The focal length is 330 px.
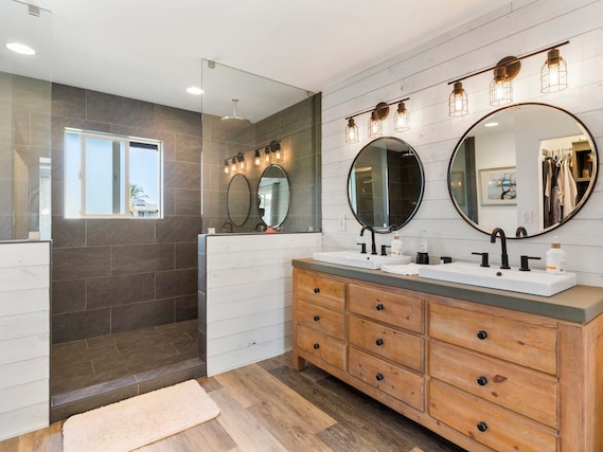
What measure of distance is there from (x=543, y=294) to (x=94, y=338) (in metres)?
3.64

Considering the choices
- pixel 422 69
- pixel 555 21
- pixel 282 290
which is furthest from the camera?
pixel 282 290

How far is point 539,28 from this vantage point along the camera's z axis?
174cm

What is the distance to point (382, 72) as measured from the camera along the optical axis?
2.61 metres

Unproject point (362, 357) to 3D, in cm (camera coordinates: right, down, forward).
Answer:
(39, 83, 209)

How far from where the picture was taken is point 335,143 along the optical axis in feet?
9.99

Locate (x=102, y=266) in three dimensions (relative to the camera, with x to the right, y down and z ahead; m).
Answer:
(-1.95, 0.40, 3.34)

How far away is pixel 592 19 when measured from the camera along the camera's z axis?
157 cm

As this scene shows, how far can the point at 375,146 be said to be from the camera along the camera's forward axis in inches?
106

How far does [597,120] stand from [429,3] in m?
1.10

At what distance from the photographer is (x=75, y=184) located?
3.24 metres

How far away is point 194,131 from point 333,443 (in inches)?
132

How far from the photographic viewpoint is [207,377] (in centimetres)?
258

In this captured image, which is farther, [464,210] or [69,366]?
[69,366]

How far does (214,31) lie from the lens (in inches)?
88.9

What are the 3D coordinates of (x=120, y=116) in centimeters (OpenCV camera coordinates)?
(-183, -110, 344)

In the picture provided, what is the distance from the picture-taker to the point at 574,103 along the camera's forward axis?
163cm

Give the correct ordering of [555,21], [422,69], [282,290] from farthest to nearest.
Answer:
[282,290], [422,69], [555,21]

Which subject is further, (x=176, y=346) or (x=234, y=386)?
(x=176, y=346)

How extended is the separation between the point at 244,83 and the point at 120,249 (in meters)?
2.06

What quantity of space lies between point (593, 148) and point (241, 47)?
227 cm

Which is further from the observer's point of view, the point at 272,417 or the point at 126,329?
the point at 126,329

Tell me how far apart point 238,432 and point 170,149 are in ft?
9.51
